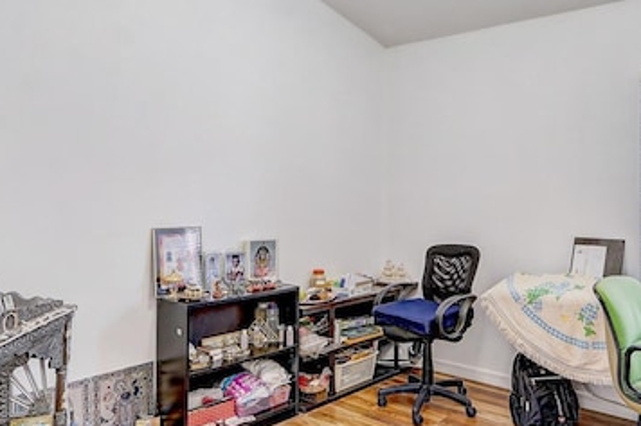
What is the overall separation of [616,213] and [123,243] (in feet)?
9.21

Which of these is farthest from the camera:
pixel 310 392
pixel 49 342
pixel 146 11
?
pixel 310 392

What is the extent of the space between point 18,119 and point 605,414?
3.53 meters

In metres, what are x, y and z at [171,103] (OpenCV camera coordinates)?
(-0.81, -0.62, 3.28)

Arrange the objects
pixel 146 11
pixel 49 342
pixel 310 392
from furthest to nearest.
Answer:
pixel 310 392
pixel 146 11
pixel 49 342

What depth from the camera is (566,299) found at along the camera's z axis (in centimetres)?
307

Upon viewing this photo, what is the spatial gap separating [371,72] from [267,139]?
1.20m

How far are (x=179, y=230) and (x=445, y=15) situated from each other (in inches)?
88.2

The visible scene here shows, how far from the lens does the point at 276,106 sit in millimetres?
3801

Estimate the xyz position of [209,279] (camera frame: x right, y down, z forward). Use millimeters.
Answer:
(-614, 367, 3457)

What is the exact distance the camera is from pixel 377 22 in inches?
163

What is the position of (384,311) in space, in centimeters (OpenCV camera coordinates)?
(43, 62, 374)

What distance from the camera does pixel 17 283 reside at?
2799 millimetres

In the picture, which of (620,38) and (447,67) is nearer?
(620,38)

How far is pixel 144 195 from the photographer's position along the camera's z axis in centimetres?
320

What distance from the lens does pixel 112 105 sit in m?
3.06

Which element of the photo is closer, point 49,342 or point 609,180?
point 49,342

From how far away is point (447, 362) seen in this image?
14.0ft

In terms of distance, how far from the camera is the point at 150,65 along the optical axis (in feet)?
10.4

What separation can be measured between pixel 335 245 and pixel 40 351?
223 cm

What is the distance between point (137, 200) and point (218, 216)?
0.51 meters

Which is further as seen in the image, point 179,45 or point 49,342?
point 179,45

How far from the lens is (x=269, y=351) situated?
357 cm
